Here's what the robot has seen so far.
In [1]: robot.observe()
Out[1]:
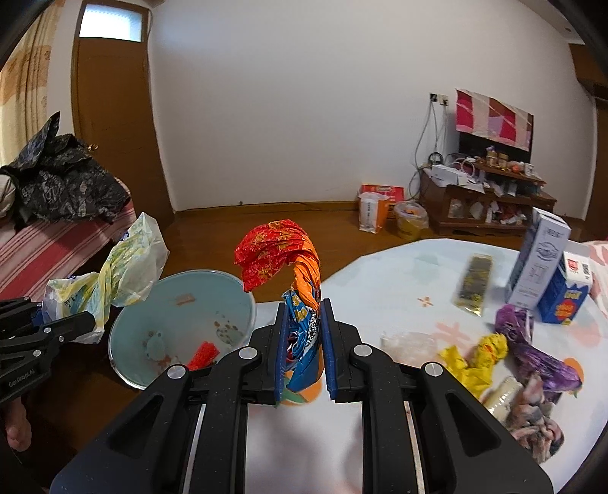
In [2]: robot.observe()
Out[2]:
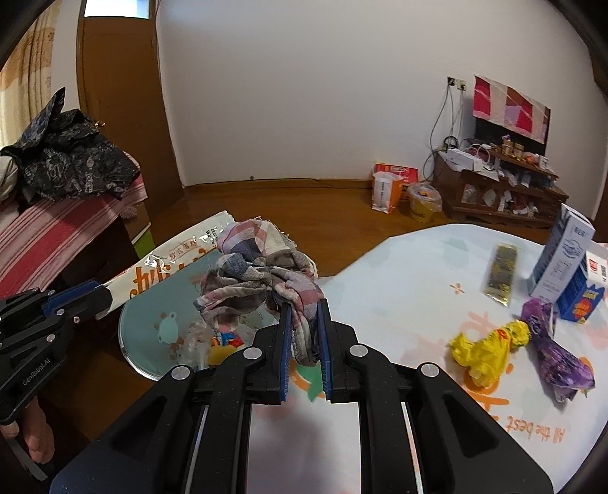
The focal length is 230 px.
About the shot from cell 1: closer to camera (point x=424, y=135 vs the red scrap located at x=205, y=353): The red scrap located at x=205, y=353
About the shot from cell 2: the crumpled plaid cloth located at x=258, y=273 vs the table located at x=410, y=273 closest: The crumpled plaid cloth
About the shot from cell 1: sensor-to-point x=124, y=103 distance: 1.21 metres
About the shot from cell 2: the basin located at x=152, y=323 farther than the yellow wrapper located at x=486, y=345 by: 0.16 metres
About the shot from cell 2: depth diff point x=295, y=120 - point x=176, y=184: -0.34 metres
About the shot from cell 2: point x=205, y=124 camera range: 1.78 metres
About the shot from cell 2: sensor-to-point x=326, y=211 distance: 1.64 metres
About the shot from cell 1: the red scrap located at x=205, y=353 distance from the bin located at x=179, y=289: 0.14 metres
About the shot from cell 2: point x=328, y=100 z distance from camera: 1.54 metres
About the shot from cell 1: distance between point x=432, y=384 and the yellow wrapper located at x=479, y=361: 0.15 metres
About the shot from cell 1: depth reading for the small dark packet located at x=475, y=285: 0.24 metres
